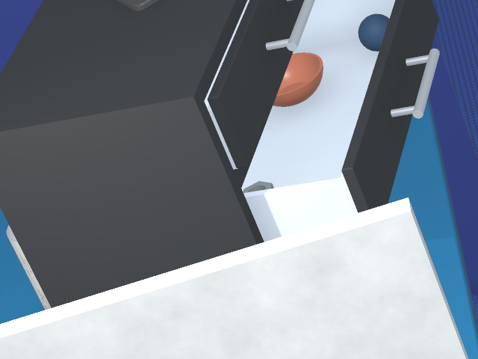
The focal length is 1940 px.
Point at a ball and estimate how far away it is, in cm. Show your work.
Pixel: (373, 31)
Edge pixels: (366, 47), (376, 14)
Size in pixels = sqrt((376 - 366)**2 + (47 - 14)**2) = 34 px
Physical size ~ 3.9 cm
Depth = focal length * physical size / size in pixels = 1940 * 3.9 / 34 = 222.5 cm
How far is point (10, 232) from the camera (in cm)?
218.8
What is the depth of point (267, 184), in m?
2.039
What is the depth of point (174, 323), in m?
1.580
